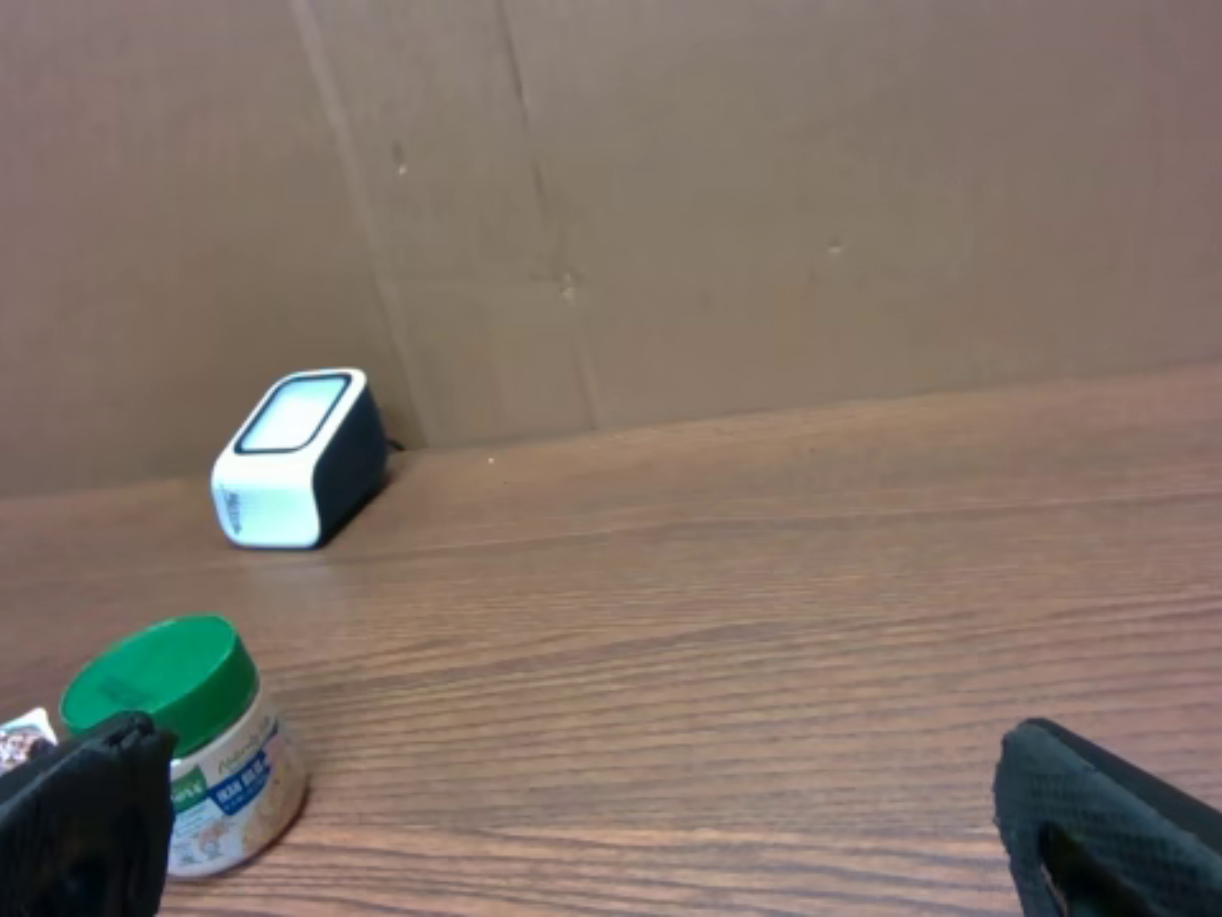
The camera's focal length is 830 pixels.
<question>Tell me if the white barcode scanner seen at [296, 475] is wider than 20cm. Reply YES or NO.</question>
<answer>NO</answer>
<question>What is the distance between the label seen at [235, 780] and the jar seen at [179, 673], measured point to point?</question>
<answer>4.7cm</answer>
